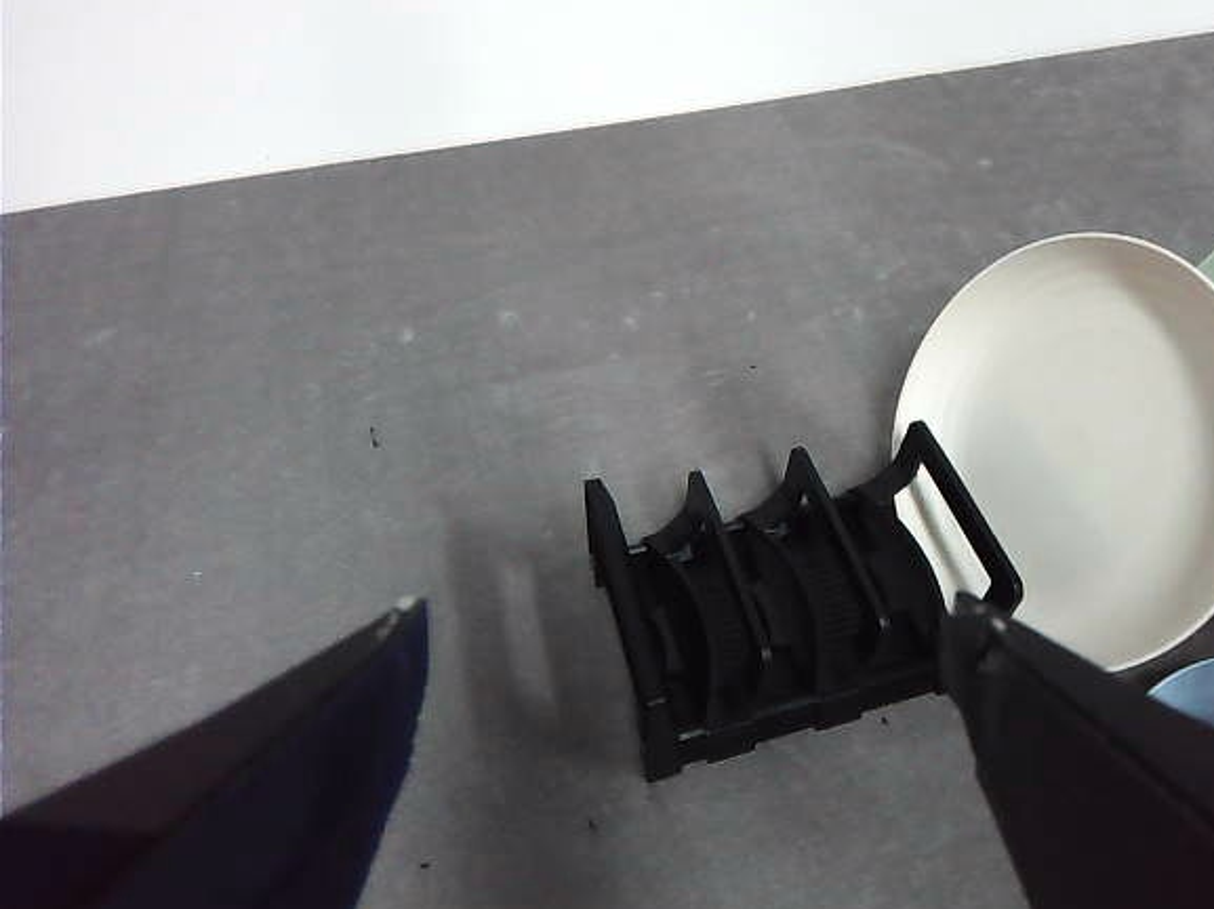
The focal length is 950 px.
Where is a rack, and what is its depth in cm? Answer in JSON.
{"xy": [779, 604], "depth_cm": 48.7}
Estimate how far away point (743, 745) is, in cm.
45.0
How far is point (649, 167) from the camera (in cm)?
76.4
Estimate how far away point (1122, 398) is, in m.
0.443
